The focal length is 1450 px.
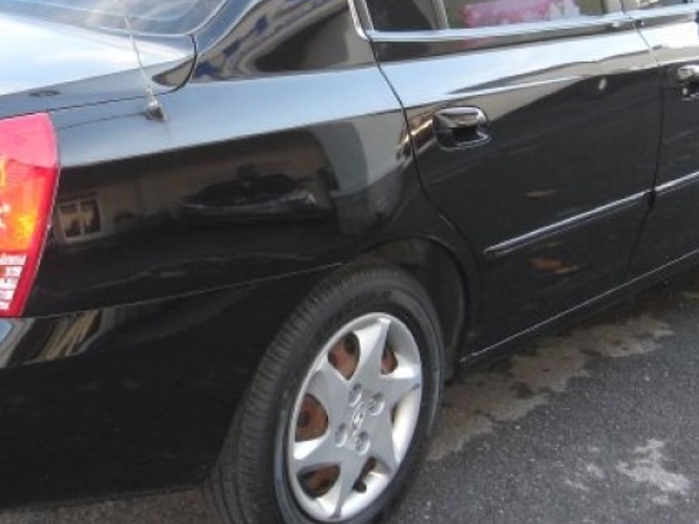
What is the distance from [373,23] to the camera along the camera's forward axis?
3192mm

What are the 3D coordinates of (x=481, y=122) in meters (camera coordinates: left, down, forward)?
(-0.30, -0.32, 3.36)

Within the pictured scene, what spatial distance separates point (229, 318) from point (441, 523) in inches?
36.5

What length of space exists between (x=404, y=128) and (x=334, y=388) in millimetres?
581

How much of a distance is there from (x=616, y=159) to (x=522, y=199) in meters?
0.43

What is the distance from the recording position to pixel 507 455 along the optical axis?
3825mm

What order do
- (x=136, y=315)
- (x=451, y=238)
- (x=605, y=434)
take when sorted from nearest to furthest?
1. (x=136, y=315)
2. (x=451, y=238)
3. (x=605, y=434)

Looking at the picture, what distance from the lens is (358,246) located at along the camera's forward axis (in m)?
3.05

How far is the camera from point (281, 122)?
2897 millimetres

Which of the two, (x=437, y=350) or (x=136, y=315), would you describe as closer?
(x=136, y=315)

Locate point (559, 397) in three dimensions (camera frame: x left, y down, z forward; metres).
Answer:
(-0.58, 0.38, 4.19)

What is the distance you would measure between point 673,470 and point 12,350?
6.35 feet

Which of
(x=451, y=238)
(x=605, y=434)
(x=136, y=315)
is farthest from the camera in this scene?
(x=605, y=434)

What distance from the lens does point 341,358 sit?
3.20 meters

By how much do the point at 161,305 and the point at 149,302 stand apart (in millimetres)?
27

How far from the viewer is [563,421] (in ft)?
13.3

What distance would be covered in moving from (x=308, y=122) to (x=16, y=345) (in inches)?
30.5

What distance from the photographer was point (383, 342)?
127 inches

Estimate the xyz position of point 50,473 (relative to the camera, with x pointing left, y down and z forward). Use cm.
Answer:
(56, 40, 273)

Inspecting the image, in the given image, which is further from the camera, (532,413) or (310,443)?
(532,413)

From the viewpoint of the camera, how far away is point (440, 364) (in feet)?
11.3

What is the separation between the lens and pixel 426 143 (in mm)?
3205
